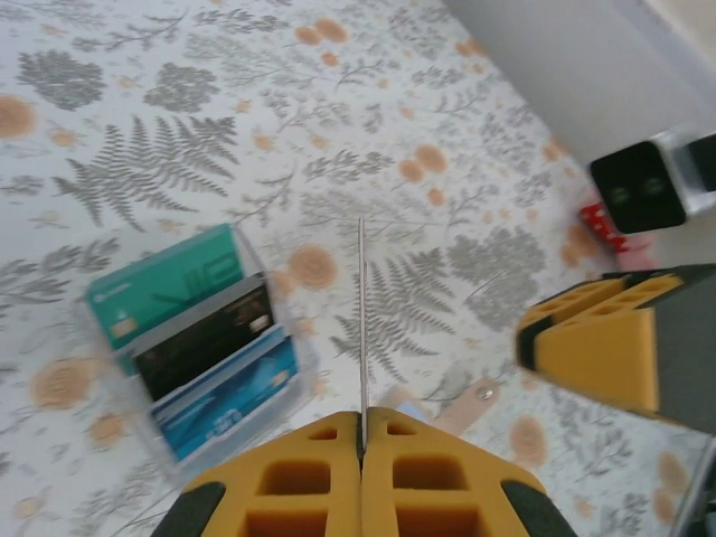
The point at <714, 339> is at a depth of 157 mm.
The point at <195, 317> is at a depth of 246 mm.
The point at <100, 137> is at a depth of 340 mm.
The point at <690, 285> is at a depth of 156 mm.
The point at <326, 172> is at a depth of 422 mm.
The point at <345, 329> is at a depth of 353 mm.
